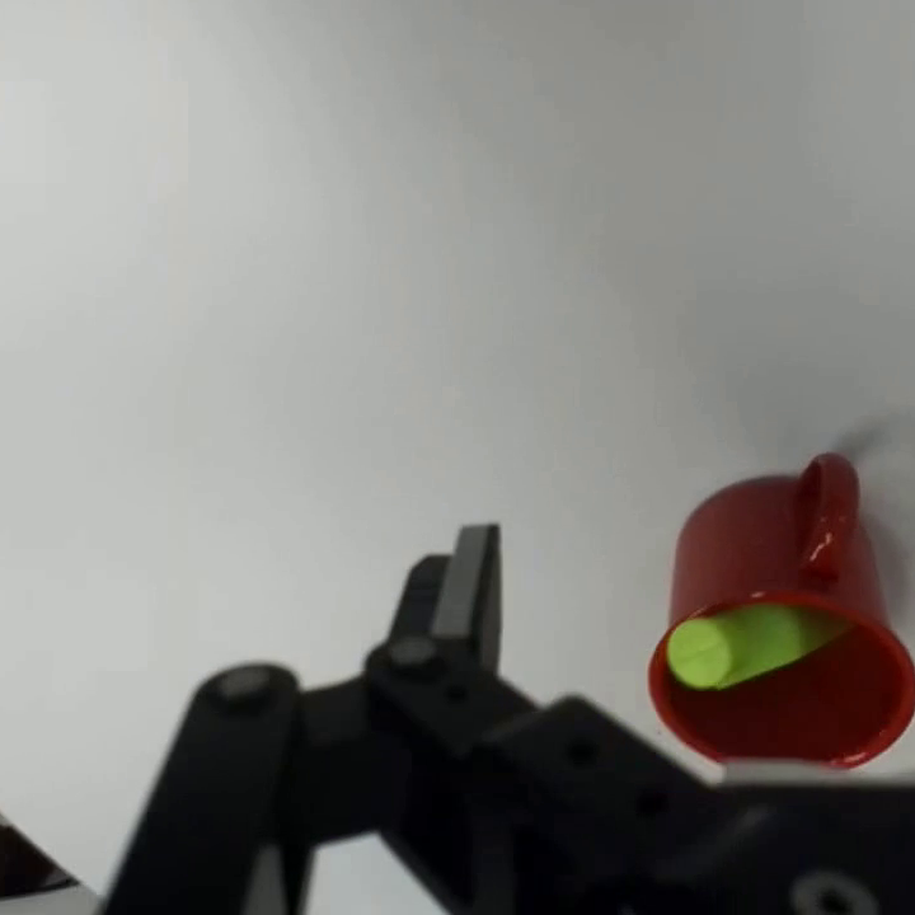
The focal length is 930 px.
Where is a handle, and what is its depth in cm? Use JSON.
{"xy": [825, 491], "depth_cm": 35.0}
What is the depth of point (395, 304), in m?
0.371
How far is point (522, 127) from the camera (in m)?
0.328
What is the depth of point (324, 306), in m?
0.377
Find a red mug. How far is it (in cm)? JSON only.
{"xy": [774, 548], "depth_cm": 34.1}
